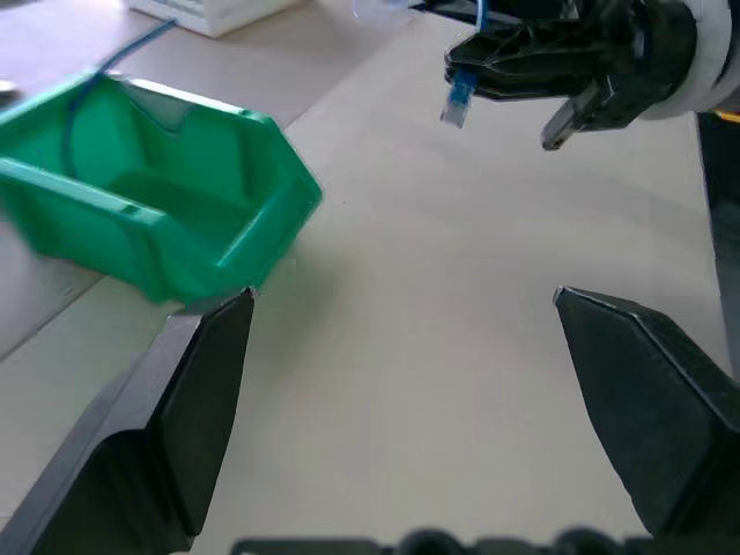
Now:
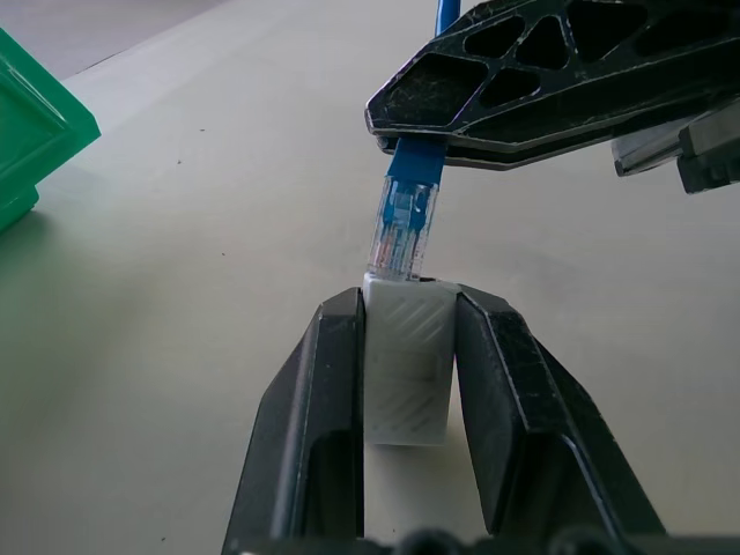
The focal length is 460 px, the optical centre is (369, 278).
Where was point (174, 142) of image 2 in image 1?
[350, 186]
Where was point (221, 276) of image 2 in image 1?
[380, 269]
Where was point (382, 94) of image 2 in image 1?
moved
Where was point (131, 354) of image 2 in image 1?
[346, 298]
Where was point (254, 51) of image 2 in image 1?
[390, 114]
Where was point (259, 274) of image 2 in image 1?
[396, 271]
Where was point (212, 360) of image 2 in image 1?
[379, 306]
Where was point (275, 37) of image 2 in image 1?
[403, 102]
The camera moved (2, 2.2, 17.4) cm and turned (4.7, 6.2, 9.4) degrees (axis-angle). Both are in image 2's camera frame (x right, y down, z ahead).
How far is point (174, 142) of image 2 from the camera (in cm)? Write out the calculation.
Match in image 1: (350, 186)
Lens distortion: small
Without the rotation = (350, 186) rotated by (-4.7, -6.2, -9.4) degrees = (289, 232)
Shift in x = 289 - 174 = 115 px
Pixels from centre = 289 - 369 = -80 px
Depth = (focal length * move right - pixels from centre * move ahead) / shift = (460 * 2 - (-80) * 17.4) / 115 = (920 - (-1392)) / 115 = 2312 / 115 = 20.1 cm
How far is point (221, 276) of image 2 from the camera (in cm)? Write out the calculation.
Match in image 1: (380, 269)
Lens distortion: small
Without the rotation = (380, 269) rotated by (-4.7, -6.2, -9.4) degrees = (332, 309)
Shift in x = 332 - 221 = 111 px
Pixels from centre = 332 - 369 = -37 px
Depth = (focal length * move right - pixels from centre * move ahead) / shift = (460 * 2 - (-37) * 17.4) / 111 = (920 - (-643.8)) / 111 = 1563.8 / 111 = 14.1 cm
